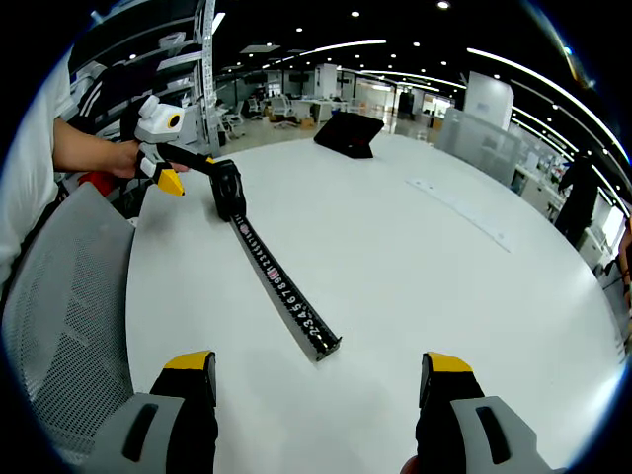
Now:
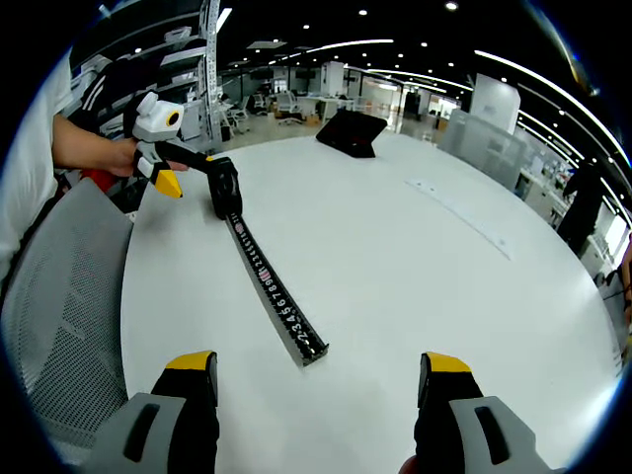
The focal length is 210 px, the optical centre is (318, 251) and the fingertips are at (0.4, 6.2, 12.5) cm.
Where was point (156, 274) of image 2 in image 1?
[160, 274]
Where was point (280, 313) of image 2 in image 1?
[291, 310]
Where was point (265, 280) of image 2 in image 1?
[273, 279]
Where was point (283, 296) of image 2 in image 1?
[293, 293]
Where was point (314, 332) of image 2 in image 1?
[326, 327]
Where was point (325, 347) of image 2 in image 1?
[337, 340]
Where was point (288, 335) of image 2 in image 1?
[300, 330]
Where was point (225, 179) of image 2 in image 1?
[229, 180]
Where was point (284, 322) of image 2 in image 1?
[296, 318]
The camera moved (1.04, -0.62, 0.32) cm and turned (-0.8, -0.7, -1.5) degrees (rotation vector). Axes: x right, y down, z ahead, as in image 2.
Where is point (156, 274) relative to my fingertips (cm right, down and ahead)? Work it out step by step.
Same point in image 1: (160, 274)
Lens distortion: too large to triangulate
Estimated depth: about 21.7 cm
Right of the camera: about -21.6 cm
Down from the camera: about 3.0 cm
Offset = (right, down, depth) - fingertips = (-21.6, 3.0, 21.7) - (0.4, 6.2, 12.5) = (-22.0, -3.2, 9.2) cm
Between the fingers? no
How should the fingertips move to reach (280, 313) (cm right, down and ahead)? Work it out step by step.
Same point in image 1: (291, 310)
Lens distortion: small
Without the rotation = (291, 310) rotated by (0.8, 0.7, 1.5) degrees = (292, 306)
Disparity in x = 292 - 280 = 12 px
Pixels from centre = 292 - 318 = -26 px
Depth = (focal length * move right - pixels from centre * move ahead) / disparity = (210 * 1.04 - (-26) * 0.32) / 12 = (218.4 - (-8.32)) / 12 = 226.72 / 12 = 18.9 cm
Right of the camera: about -3.5 cm
Down from the camera: about 5.8 cm
Offset = (right, down, depth) - fingertips = (-3.5, 5.8, 18.9) - (0.4, 6.2, 12.5) = (-3.9, -0.4, 6.4) cm
Between the fingers? no
